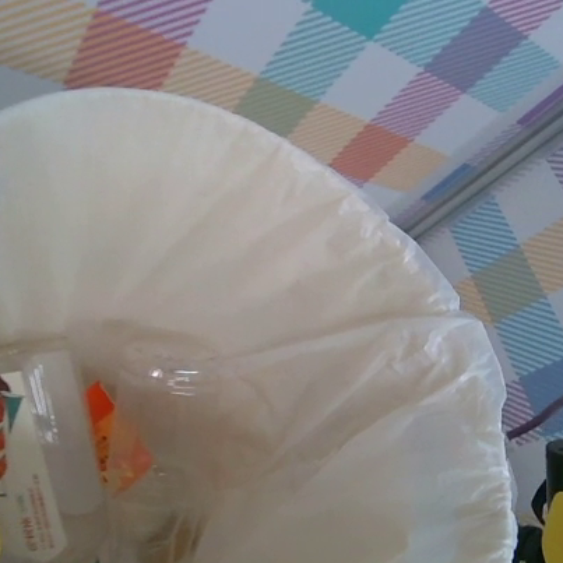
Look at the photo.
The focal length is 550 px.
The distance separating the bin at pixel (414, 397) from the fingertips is 0.218m.
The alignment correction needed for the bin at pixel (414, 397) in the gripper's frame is 0.080m right and 0.097m down.
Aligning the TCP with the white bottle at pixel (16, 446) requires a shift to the left.
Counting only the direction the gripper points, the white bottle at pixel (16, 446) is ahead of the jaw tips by 0.183m.
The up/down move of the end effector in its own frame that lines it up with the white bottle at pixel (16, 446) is 0.135m down.
